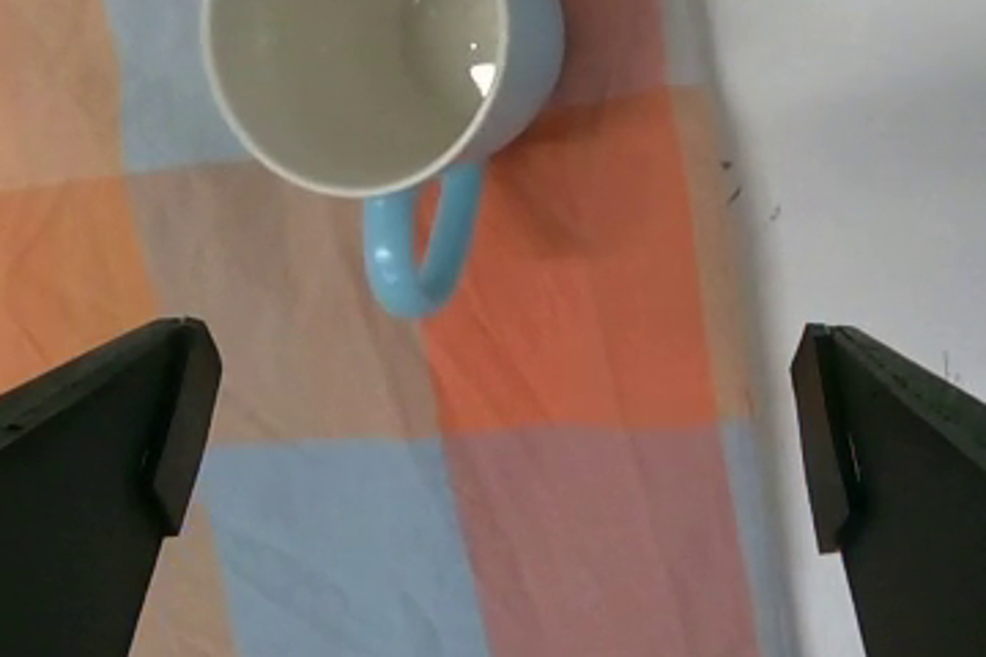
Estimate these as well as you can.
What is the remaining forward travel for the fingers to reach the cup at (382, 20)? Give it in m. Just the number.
0.189

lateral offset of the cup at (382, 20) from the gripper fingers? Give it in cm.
left: 4.7

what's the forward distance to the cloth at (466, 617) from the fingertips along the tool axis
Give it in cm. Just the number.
5.3

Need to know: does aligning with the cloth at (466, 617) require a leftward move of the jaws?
yes

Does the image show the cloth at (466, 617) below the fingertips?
yes

